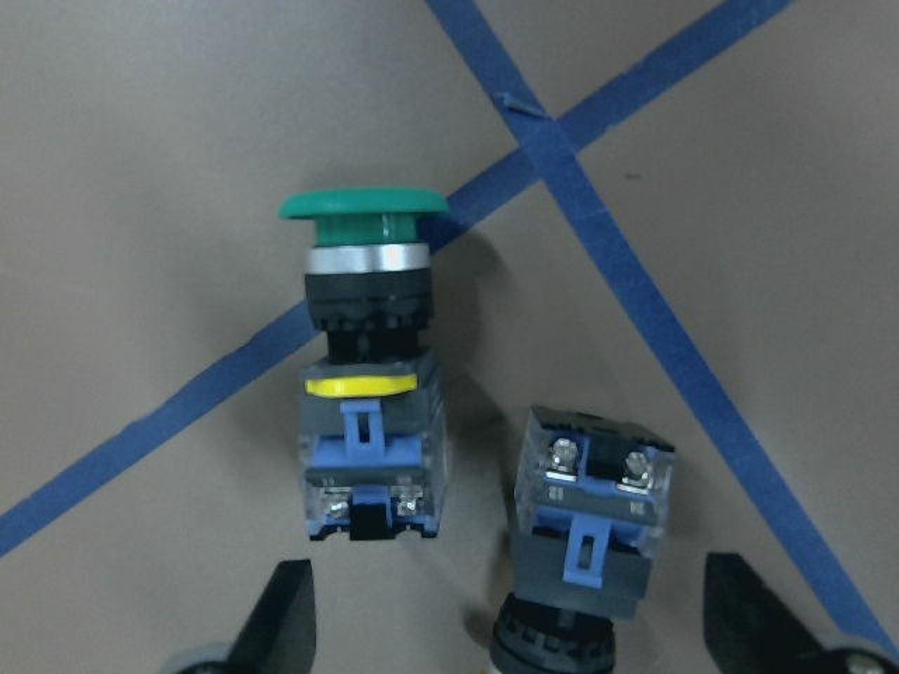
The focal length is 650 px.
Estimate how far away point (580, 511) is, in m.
0.140
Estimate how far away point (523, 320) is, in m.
0.171
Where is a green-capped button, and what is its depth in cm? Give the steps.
Location: (363, 216)
Edge pixels: (362, 188), (365, 243)
Apparent span = sqrt((365 - 362)^2 + (243 - 188)^2) = 55 px
Actual span: about 1.2 cm
Distance = focal length * actual span / apparent span = 650 * 1.2 / 55 = 14.2 cm
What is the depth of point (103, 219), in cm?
17.5
